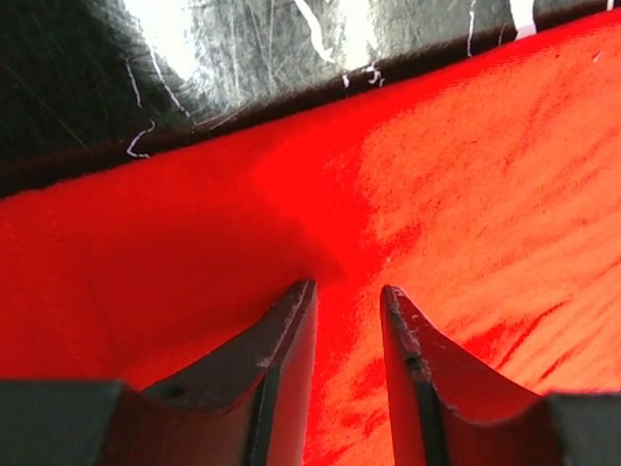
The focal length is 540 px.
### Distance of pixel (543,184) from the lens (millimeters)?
Looks like 191 millimeters.

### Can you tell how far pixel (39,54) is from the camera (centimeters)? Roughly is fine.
9 centimeters from the camera.

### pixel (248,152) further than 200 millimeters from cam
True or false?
False.

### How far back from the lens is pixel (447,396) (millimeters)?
Estimated at 71 millimeters.

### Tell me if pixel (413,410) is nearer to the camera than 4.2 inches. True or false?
True.

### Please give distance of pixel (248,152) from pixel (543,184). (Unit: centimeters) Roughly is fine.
approx 12 centimeters

